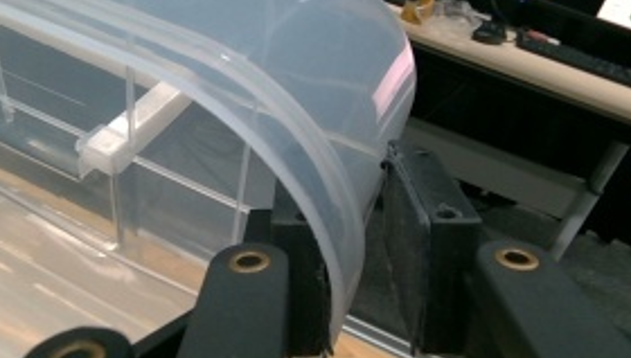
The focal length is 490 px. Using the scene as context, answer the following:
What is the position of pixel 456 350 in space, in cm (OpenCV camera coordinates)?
(2.3, 2.8, 8.1)

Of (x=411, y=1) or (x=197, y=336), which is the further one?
(x=411, y=1)

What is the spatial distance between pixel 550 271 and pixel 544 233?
6.466ft

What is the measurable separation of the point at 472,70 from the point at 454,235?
3.082 ft

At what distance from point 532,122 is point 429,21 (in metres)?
0.81

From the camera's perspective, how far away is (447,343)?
0.08 m

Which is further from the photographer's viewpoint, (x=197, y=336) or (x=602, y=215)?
(x=602, y=215)

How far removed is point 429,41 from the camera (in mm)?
1017

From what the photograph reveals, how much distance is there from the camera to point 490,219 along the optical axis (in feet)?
6.12

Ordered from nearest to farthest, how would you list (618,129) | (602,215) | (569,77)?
(618,129) → (569,77) → (602,215)

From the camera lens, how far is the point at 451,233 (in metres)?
0.08

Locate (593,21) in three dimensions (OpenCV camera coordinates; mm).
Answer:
(742, -421, 1274)

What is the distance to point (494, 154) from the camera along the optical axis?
5.023ft

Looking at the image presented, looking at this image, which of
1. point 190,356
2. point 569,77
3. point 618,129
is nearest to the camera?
point 190,356

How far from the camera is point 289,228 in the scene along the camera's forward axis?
0.262 feet

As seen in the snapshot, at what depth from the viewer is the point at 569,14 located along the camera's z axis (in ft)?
4.20

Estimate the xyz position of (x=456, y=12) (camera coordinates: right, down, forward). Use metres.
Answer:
(0.323, -0.383, 1.098)

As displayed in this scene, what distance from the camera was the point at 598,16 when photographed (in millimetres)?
1258

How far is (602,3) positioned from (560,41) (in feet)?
0.47

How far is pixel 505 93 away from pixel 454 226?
94.8 centimetres

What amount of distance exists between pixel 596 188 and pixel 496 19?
57.3 centimetres

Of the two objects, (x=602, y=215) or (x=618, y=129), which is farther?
(x=602, y=215)

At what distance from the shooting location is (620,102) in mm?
988
